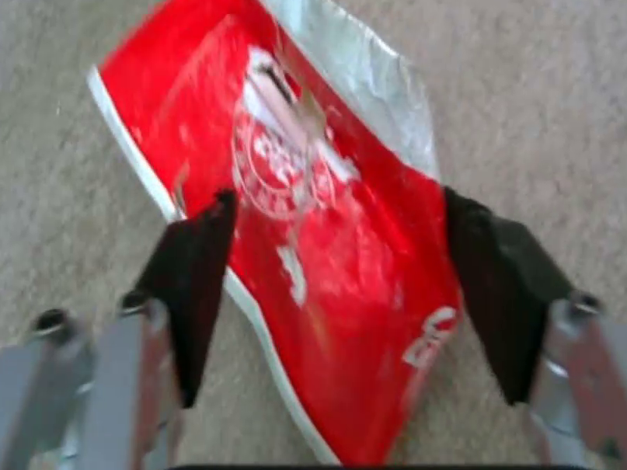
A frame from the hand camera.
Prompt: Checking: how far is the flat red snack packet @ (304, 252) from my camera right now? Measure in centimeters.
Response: 12.8 centimeters

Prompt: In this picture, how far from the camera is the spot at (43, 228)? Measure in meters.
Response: 0.166 meters

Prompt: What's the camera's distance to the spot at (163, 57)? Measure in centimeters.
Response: 13.9 centimeters

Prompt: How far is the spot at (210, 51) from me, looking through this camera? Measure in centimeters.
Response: 13.6 centimeters

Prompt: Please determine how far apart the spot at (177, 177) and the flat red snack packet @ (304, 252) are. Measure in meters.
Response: 0.050 meters

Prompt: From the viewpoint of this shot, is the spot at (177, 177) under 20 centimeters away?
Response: yes

